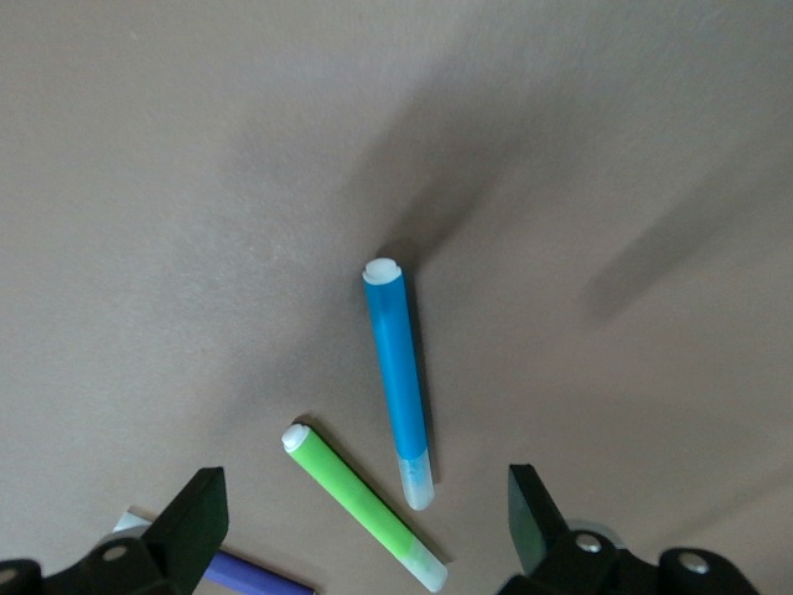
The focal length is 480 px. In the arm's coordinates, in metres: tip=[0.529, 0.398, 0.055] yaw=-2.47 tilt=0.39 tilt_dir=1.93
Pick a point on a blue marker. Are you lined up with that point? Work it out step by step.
Blue marker: pixel (384, 282)
Where the gripper would land: (387, 385)
Gap right in the image ~ 0.000 m
Gap up in the image ~ 0.051 m
Image right, in the arm's axes = (cos(yaw), sin(yaw)) = (cos(-2.47), sin(-2.47)) = (-0.783, -0.622)
Image up, in the arm's axes = (-sin(yaw), cos(yaw)) = (0.622, -0.783)
Move = gap right * image right + gap up * image up = 0.000 * (-0.783, -0.622) + 0.051 * (0.622, -0.783) = (0.032, -0.040) m
Target = tip + move = (0.529, 0.398) + (0.032, -0.040) = (0.561, 0.358) m
Length of the move = sqrt(0.032**2 + (-0.040)**2) = 0.051 m
Lined up (within 0.02 m)? 0.051 >= 0.02, so no
